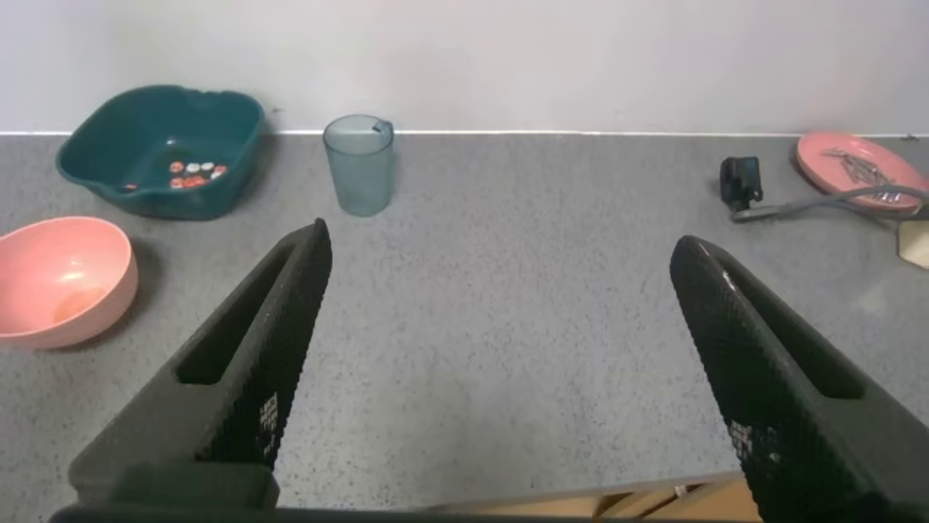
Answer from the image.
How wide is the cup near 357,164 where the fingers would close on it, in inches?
Somewhere near 3.0 in.
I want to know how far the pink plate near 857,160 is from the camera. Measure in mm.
I'd estimate 805 mm.
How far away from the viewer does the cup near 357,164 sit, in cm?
It's roughly 55.9 cm from the lens.
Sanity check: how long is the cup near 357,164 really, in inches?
Best guess, 5.0 in.
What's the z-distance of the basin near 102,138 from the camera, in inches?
It's 23.5 in away.
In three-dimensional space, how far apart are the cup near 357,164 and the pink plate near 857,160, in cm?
84.6 cm
